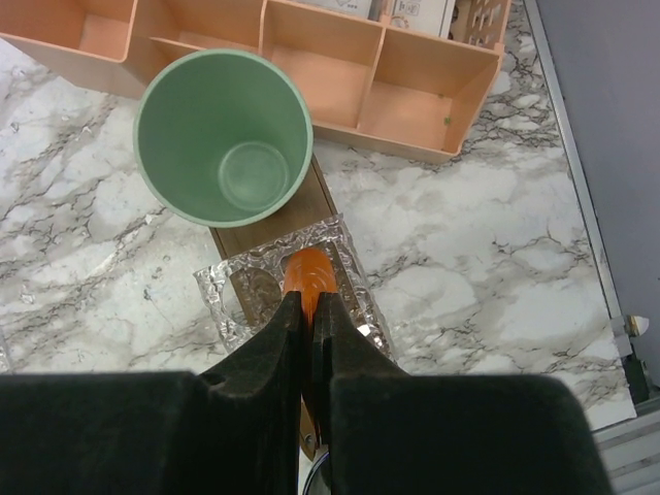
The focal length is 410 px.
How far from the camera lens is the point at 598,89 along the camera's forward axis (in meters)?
0.36

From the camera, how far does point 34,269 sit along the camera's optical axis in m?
0.34

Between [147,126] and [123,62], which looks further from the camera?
[123,62]

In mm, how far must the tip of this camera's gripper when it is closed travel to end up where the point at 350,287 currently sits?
102

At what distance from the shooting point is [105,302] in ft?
1.13

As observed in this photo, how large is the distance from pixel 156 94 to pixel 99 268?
207mm

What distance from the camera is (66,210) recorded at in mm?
341

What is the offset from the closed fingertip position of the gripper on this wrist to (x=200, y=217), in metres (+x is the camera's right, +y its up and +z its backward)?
(-0.060, 0.035, -0.058)

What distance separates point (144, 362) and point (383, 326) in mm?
221

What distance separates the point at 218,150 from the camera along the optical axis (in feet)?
0.99

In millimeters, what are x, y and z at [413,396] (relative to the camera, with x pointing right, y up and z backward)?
(7, -12, -33)

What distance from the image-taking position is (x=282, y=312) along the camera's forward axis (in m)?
0.12

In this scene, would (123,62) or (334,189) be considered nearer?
(123,62)

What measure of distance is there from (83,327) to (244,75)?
26.5 cm

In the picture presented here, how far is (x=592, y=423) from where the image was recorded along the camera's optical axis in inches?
14.99

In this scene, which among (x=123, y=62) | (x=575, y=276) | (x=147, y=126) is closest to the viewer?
(x=147, y=126)

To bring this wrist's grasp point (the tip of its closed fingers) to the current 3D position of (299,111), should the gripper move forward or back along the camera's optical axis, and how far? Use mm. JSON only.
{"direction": "forward", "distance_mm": 58}

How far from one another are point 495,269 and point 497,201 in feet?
0.20

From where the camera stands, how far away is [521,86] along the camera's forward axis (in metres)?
0.37

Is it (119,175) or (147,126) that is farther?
(119,175)

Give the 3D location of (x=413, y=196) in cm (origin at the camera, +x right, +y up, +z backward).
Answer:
(7.2, 4.7, -36.1)

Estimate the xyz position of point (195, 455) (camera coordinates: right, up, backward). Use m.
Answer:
(-0.011, -0.017, -0.032)

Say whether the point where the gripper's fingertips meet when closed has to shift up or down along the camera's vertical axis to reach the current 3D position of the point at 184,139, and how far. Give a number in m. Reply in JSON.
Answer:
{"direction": "up", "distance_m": 0.084}

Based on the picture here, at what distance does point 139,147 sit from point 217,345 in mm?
207

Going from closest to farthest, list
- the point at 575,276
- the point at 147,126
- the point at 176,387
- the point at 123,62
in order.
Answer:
the point at 176,387 → the point at 147,126 → the point at 123,62 → the point at 575,276

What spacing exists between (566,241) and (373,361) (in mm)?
359

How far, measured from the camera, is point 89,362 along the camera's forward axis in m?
0.35
